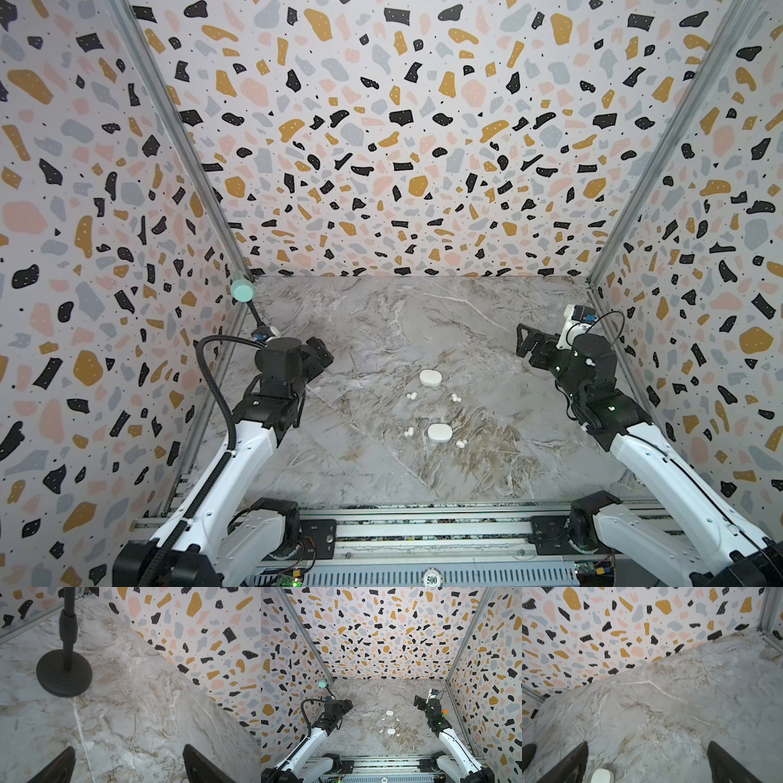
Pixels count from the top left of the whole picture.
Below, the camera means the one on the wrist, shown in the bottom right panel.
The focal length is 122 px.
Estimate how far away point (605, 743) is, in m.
0.398
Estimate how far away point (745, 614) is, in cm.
45.2
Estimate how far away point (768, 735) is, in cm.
25.5
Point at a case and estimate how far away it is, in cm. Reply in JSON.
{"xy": [602, 778], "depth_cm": 31.0}
